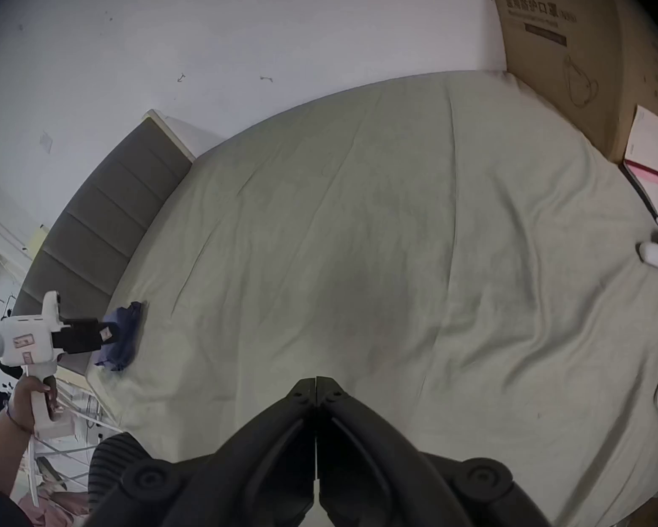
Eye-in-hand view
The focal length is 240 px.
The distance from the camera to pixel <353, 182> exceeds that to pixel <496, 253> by 165 millimeters.
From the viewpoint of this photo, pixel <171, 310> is 421 millimeters away.
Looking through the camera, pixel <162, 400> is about 305 millimeters away.
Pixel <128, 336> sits 423 millimeters from the camera.
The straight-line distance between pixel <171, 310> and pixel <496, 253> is 569 millimeters.
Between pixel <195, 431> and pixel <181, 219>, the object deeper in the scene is pixel <181, 219>.
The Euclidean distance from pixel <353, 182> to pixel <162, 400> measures 519 millimeters.
